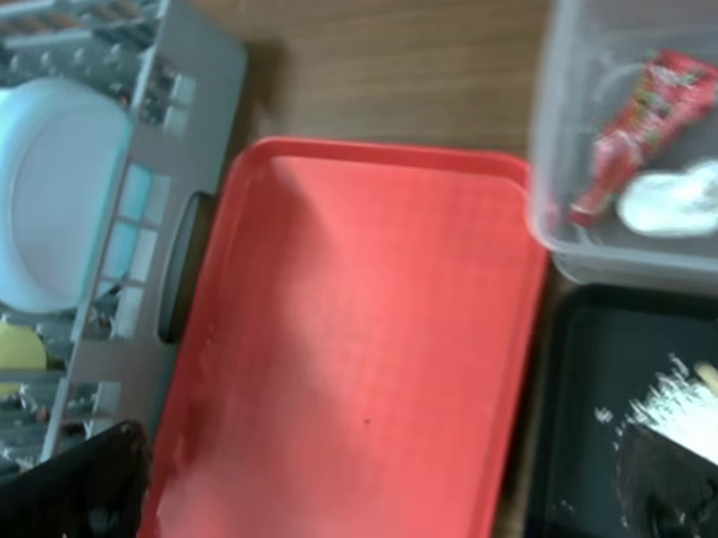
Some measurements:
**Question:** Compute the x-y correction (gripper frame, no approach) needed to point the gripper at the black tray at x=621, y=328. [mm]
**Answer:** right: 157 / down: 98

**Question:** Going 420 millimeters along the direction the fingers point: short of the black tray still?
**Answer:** no

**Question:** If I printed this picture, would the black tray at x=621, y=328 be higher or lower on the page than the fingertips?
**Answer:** higher

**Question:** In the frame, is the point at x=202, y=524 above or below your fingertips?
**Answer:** below

